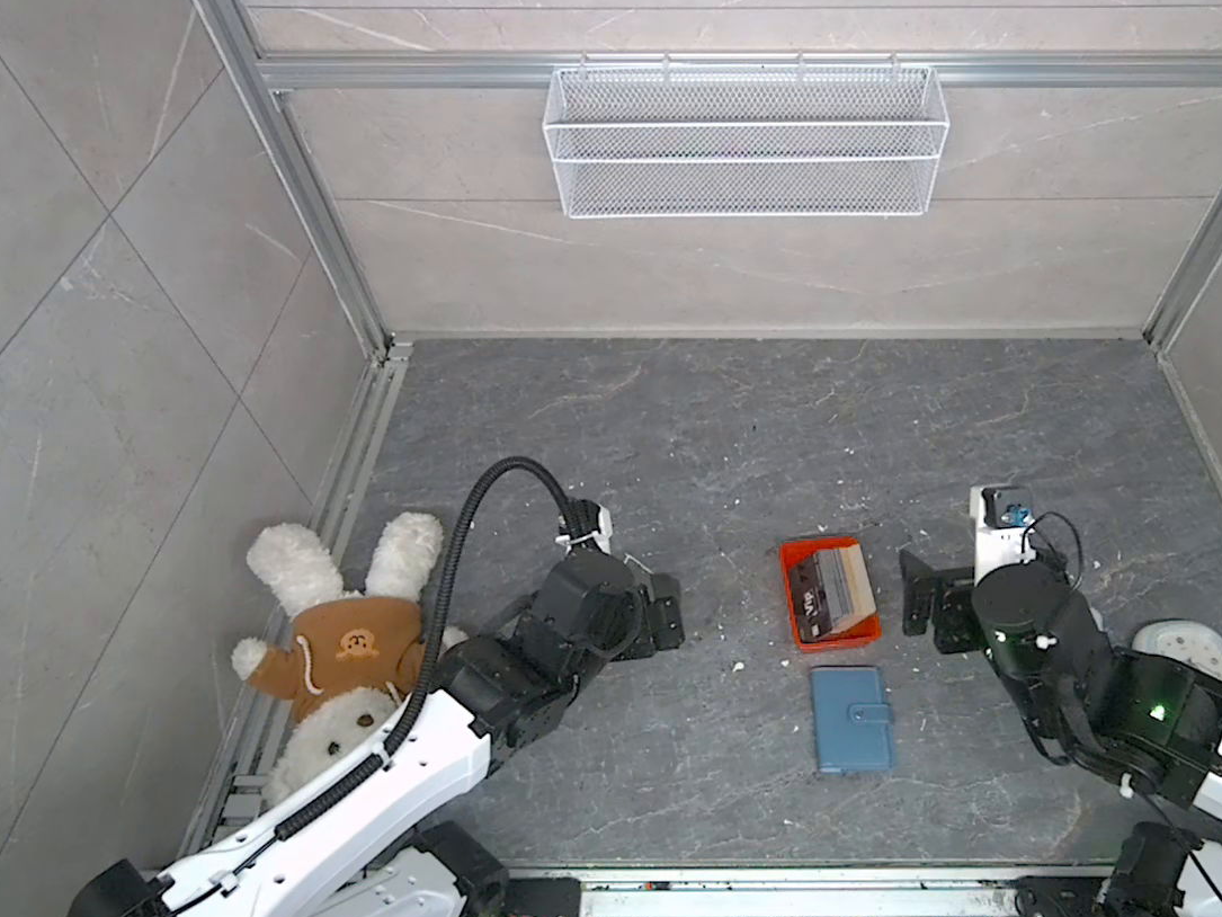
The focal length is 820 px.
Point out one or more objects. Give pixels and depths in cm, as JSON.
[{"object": "blue leather card holder", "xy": [856, 727], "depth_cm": 85.5}, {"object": "white wire mesh basket", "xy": [605, 148], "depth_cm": 90.7}]
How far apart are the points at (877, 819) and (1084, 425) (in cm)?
60.7
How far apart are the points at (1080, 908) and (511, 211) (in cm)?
101.0
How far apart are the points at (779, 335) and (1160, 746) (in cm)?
83.8
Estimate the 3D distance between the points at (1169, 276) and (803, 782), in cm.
88.4
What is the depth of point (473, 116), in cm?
99.1
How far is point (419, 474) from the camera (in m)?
1.08
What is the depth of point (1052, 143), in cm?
103.1
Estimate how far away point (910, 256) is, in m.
1.17
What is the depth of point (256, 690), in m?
0.79
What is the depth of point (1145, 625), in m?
0.93
